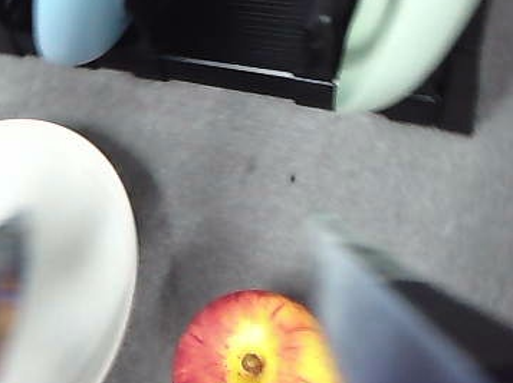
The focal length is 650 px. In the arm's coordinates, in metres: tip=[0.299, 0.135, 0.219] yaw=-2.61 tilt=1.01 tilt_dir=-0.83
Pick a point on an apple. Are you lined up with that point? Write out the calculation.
Apple: at (259, 372)
Spot straight below the gripper: (283, 380)
Offset right in the image ≈ -0.010 m
Offset up in the image ≈ 0.005 m
Image right, in the arm's axes = (cos(yaw), sin(yaw)) = (cos(-2.61), sin(-2.61)) = (-0.862, -0.507)
Image up, in the arm's axes = (-sin(yaw), cos(yaw)) = (0.507, -0.862)
Move = offset right × image right + offset up × image up = -0.010 × (-0.862, -0.507) + 0.005 × (0.507, -0.862) = (0.011, 0.001) m
New position = tip + move = (0.299, 0.135) + (0.011, 0.001) = (0.310, 0.136) m
Length of the move = √(0.011² + 0.001²) = 0.011 m
Lined up (within 0.02 m)? 0.011 < 0.02, so yes
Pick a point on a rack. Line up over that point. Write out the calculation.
Rack: at (259, 6)
Spot straight below the gripper: (283, 380)
Offset right in the image ≈ -0.001 m
Offset up in the image ≈ 0.229 m
Image right, in the arm's axes = (cos(yaw), sin(yaw)) = (cos(-2.61), sin(-2.61)) = (-0.862, -0.507)
Image up, in the arm's axes = (-sin(yaw), cos(yaw)) = (0.507, -0.862)
Move = offset right × image right + offset up × image up = -0.001 × (-0.862, -0.507) + 0.229 × (0.507, -0.862) = (0.117, -0.197) m
New position = tip + move = (0.299, 0.135) + (0.117, -0.197) = (0.416, -0.062) m
Length of the move = √(0.117² + (-0.197)²) = 0.229 m
Lined up already (within 0.02 m)? 0.229 ≥ 0.02, so no
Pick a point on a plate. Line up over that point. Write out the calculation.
Plate: at (51, 207)
Spot straight below the gripper: (283, 380)
Offset right in the image ≈ -0.138 m
Offset up in the image ≈ 0.115 m
Image right, in the arm's axes = (cos(yaw), sin(yaw)) = (cos(-2.61), sin(-2.61)) = (-0.862, -0.507)
Image up, in the arm's axes = (-sin(yaw), cos(yaw)) = (0.507, -0.862)
Move = offset right × image right + offset up × image up = -0.138 × (-0.862, -0.507) + 0.115 × (0.507, -0.862) = (0.177, -0.029) m
New position = tip + move = (0.299, 0.135) + (0.177, -0.029) = (0.476, 0.106) m
Length of the move = √(0.177² + (-0.029)²) = 0.179 m
Lined up already (within 0.02 m)? 0.179 ≥ 0.02, so no
